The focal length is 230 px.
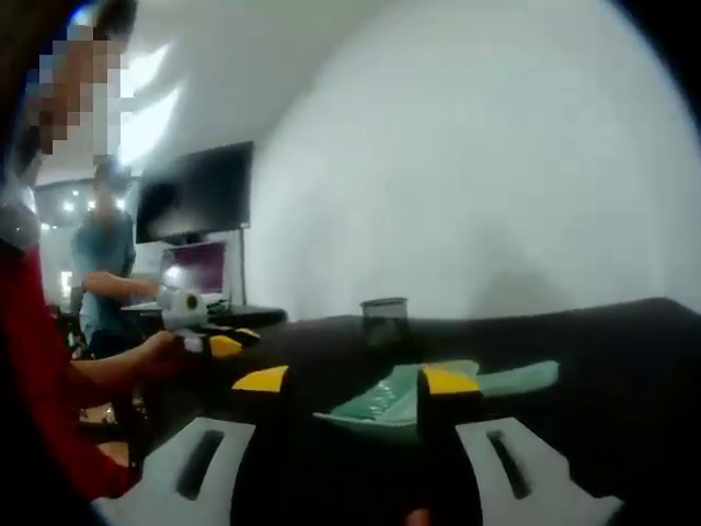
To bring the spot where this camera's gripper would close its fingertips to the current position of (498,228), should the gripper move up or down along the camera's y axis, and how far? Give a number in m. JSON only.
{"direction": "up", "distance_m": 0.152}

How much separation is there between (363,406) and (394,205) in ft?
2.19

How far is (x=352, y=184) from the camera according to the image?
918mm

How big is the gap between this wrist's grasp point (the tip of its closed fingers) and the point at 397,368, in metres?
0.19

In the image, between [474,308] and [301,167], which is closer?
[474,308]

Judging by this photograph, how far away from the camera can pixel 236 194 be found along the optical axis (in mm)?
797

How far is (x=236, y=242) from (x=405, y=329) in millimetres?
2513

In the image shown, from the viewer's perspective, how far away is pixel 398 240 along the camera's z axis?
759 millimetres

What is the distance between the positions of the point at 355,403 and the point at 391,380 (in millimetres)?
63

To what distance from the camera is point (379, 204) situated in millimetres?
811

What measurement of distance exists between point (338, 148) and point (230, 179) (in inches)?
19.73

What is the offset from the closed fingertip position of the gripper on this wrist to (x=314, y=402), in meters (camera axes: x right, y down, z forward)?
(-0.054, 0.100, 0.101)

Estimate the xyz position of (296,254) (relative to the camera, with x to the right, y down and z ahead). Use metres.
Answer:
(-0.320, -0.064, 1.300)

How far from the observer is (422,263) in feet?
2.27

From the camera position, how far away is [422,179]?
26.27 inches

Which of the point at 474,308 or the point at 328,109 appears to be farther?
the point at 328,109

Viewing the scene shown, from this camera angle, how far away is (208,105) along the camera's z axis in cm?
127.1

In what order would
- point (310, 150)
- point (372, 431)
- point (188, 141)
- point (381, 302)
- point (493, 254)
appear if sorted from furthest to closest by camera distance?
point (188, 141), point (310, 150), point (493, 254), point (381, 302), point (372, 431)

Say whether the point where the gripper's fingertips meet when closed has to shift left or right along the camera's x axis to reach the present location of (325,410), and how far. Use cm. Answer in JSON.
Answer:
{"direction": "left", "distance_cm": 3.9}

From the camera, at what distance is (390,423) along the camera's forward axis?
143 mm

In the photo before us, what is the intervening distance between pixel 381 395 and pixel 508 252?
478mm

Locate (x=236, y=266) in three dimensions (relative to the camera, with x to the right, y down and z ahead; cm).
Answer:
(-135.0, 1.0, 245.4)

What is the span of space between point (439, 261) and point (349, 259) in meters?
0.41

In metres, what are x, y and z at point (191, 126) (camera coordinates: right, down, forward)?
(-1.466, -1.269, 1.434)

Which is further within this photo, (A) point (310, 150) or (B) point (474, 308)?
(A) point (310, 150)

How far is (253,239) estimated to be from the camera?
1934mm

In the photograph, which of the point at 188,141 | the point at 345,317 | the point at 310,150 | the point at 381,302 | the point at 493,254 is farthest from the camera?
the point at 188,141
